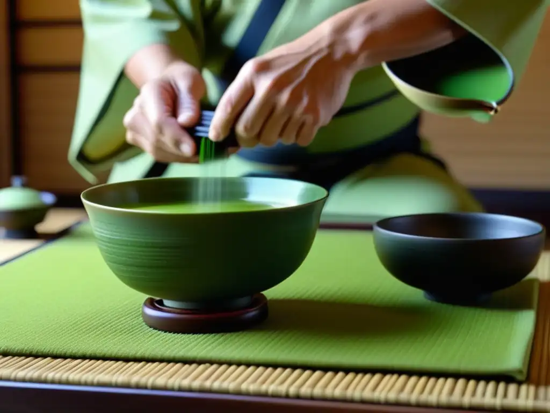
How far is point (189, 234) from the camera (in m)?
0.737
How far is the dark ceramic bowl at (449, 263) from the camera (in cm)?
79.9
